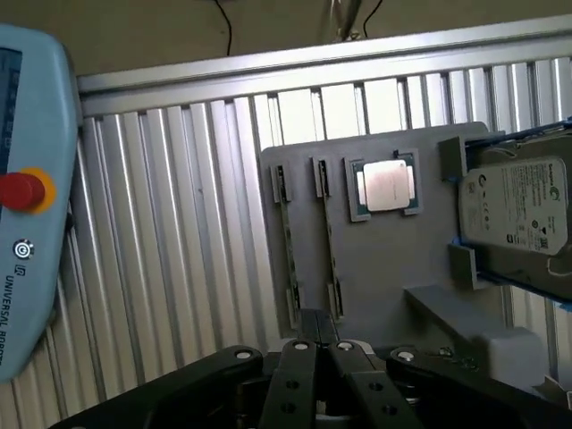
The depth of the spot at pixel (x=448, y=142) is 0.297 metres.
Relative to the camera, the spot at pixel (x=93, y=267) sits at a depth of 0.328 metres.
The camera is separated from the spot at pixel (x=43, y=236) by 0.284 metres.
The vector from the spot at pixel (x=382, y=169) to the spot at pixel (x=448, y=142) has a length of 0.060 metres.
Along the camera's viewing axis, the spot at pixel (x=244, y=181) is 0.326 metres out.
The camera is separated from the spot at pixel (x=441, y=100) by 0.322 metres.
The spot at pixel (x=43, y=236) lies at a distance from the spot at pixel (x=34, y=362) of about 0.139 metres.
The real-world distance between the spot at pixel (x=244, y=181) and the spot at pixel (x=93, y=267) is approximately 0.163 metres.
